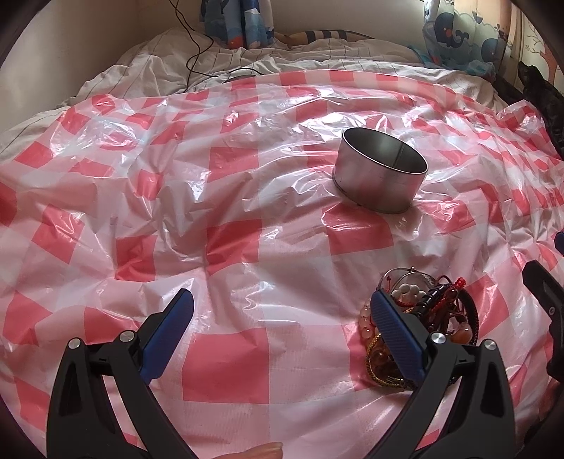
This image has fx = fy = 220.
Query: Judging from the image, how far is the surface at (226, 198) from the surface at (452, 274) in inches?
Result: 8.8 in.
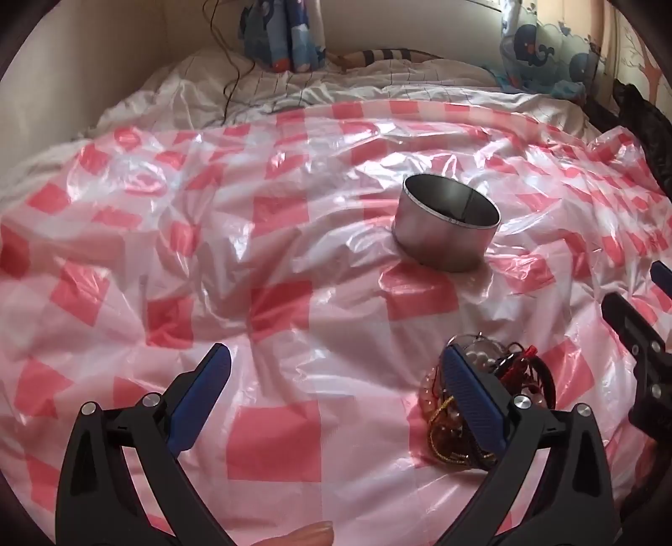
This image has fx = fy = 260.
Query: Judging from the image, how far is the surface at (423, 193) from the surface at (223, 415) in inches?
Result: 10.3 in.
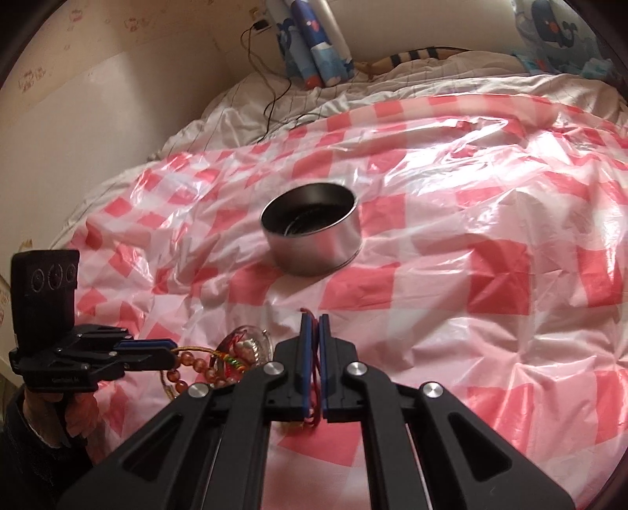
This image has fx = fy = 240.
Query: Judging from the image, how far is the surface at (311, 230) from the surface at (294, 139) in inches?
Result: 13.5 in.
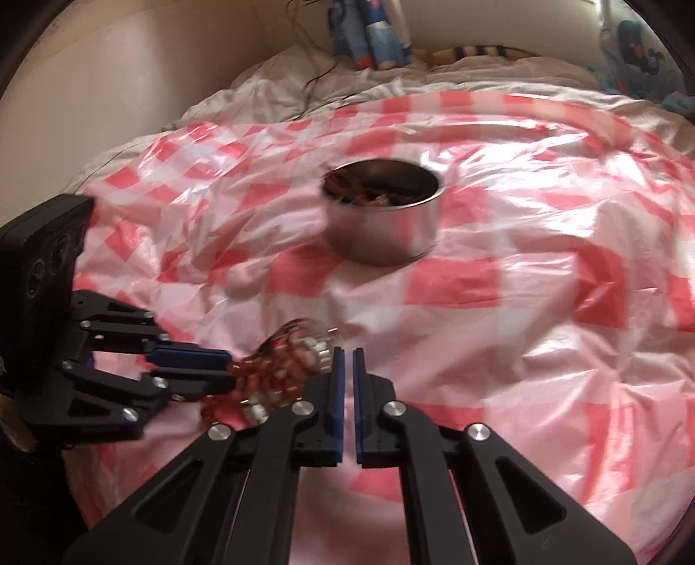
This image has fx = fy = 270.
Query: Judging from the image, how far is the surface at (253, 387) from the surface at (157, 370) in inches?
Result: 2.4 in.
